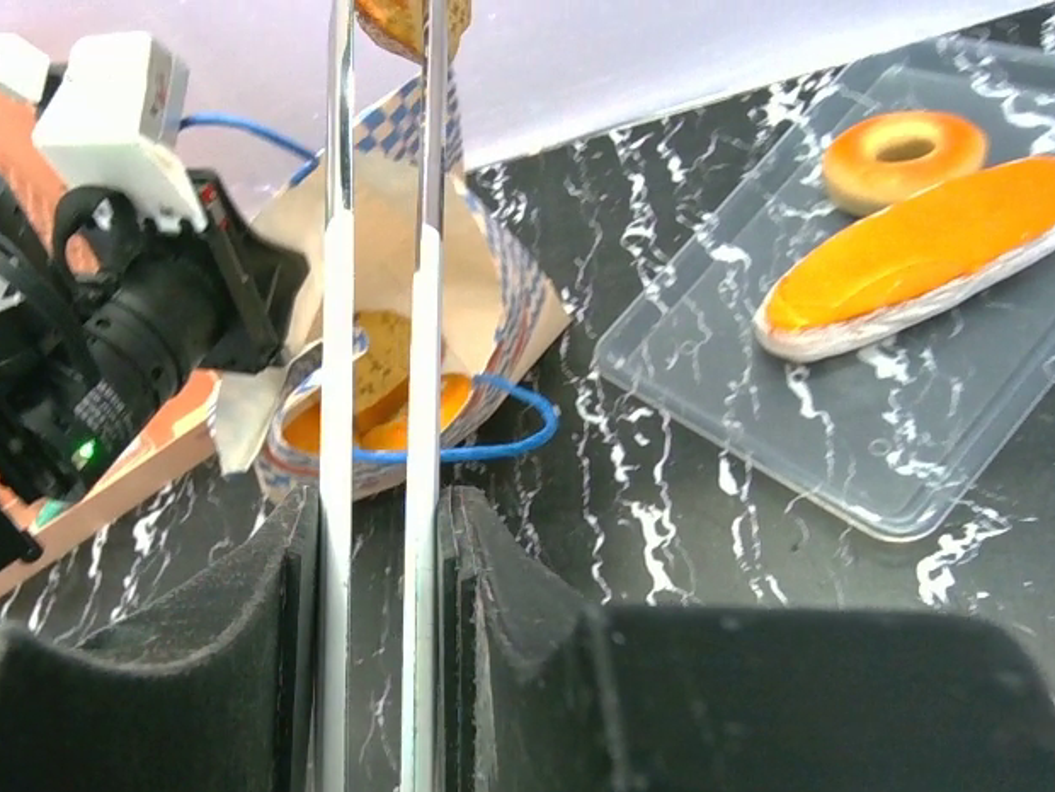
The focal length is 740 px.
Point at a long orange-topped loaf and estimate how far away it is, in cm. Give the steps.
Position in the image: (945, 242)
Edge pixels: (899, 203), (947, 309)
Span in the image = √((947 - 899)² + (309 - 203)²) = 116 px
Real span ≈ 7.7 cm
Distance from the camera = focal length · real span / span in the image = 740 · 7.7 / 116 = 49.1 cm
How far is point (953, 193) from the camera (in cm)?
46.7
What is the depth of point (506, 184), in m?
0.703
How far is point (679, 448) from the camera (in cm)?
50.8
